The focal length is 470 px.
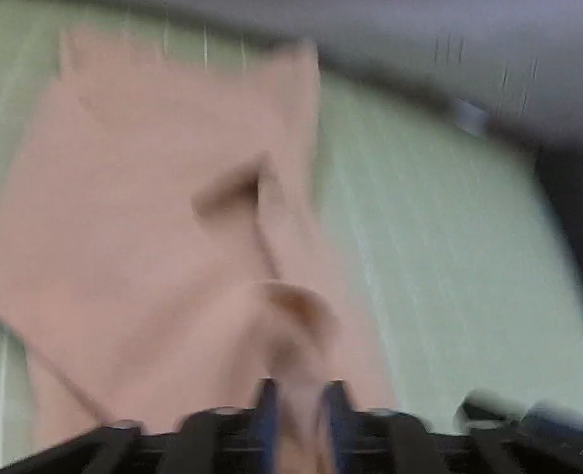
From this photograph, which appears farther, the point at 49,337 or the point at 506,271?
the point at 506,271

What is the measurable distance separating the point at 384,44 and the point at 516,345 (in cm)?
31.6

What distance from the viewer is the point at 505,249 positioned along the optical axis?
0.44 metres

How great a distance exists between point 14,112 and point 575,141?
0.63 metres

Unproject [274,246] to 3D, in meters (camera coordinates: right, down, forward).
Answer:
(-0.010, 0.005, 0.271)

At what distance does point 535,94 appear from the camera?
0.52m

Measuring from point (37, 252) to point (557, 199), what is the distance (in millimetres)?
589

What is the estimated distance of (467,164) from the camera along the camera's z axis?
51.0 centimetres

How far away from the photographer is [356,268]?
0.32m

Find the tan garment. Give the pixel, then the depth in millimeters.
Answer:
(152, 212), 237 millimeters

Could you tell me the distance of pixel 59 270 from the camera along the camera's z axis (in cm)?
20.4

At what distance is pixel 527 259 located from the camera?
0.46m

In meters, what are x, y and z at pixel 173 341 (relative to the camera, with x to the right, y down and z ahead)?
(-0.053, 0.046, 0.202)

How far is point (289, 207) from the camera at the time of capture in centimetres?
29.6

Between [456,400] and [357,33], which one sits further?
[357,33]

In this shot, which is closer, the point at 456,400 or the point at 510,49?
the point at 456,400

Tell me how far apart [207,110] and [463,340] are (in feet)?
0.85

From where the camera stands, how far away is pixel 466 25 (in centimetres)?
42.7
